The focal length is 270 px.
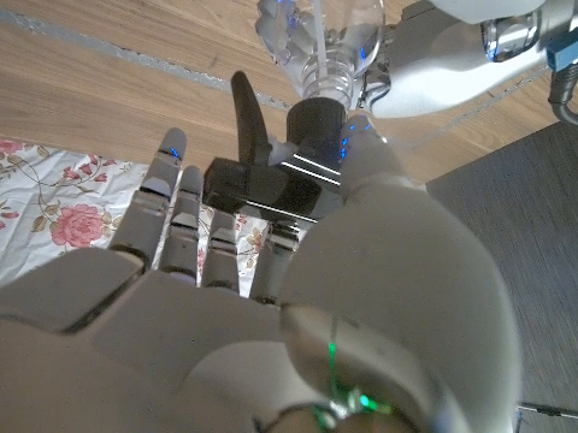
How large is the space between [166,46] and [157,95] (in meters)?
0.086

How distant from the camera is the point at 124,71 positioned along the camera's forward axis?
0.358 metres

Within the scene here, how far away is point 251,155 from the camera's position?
13.9cm

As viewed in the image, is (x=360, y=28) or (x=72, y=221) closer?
(x=360, y=28)

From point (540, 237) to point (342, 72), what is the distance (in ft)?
6.351

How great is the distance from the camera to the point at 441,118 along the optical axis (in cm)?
57.4

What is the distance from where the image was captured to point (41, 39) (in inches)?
11.80

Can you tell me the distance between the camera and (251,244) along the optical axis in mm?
626

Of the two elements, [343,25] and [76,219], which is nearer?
[343,25]

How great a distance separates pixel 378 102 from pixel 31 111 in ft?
1.669

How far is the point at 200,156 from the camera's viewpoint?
0.568 meters

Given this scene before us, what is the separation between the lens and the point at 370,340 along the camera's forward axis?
1.96 inches

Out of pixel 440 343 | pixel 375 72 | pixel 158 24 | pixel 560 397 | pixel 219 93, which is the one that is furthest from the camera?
pixel 560 397

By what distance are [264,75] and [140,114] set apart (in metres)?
0.217

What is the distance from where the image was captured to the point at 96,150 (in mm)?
496

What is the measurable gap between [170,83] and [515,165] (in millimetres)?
1997

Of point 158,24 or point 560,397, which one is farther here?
point 560,397

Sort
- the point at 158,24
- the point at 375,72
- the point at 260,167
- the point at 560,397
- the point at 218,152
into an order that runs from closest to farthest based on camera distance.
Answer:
1. the point at 260,167
2. the point at 375,72
3. the point at 158,24
4. the point at 218,152
5. the point at 560,397

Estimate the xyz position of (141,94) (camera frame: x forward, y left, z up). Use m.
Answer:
(0.396, 0.228, 0.174)

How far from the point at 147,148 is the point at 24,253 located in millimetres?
268

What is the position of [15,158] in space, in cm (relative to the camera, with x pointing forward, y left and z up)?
(43.8, 49.9, 9.9)

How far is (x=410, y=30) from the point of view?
216 mm

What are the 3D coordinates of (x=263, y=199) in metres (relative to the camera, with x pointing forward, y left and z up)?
(0.141, 0.014, 0.008)
